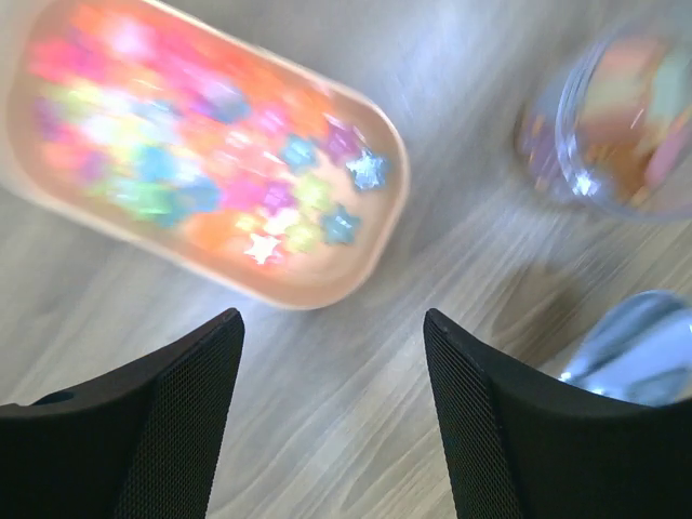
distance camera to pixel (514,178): 22.8 cm
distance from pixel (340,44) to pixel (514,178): 11.6 cm
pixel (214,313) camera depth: 24.3 cm
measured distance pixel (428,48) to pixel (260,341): 18.4 cm
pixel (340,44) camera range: 21.9 cm
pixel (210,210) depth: 22.6 cm
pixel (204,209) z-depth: 22.6 cm
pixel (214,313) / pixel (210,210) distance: 6.0 cm
